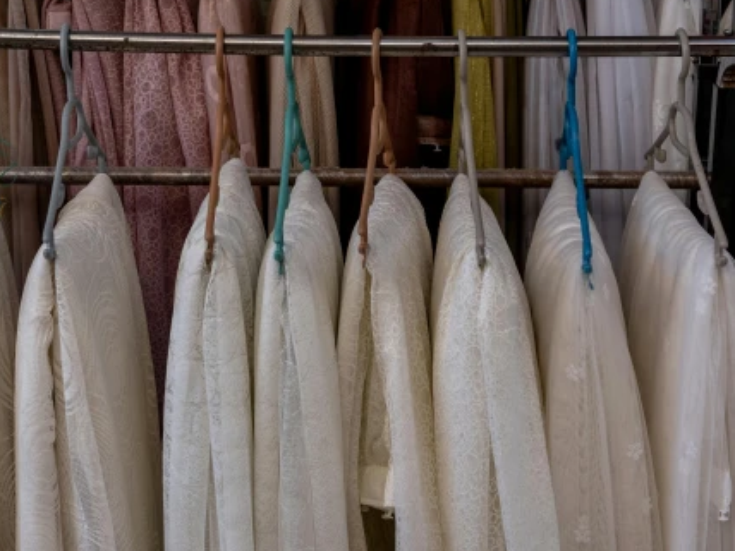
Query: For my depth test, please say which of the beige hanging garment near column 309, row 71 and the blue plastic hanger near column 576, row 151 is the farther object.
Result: The beige hanging garment.
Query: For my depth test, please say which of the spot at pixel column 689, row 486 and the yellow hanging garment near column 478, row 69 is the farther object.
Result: The yellow hanging garment near column 478, row 69.
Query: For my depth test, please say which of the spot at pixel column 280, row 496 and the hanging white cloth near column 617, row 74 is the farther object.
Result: The hanging white cloth near column 617, row 74.
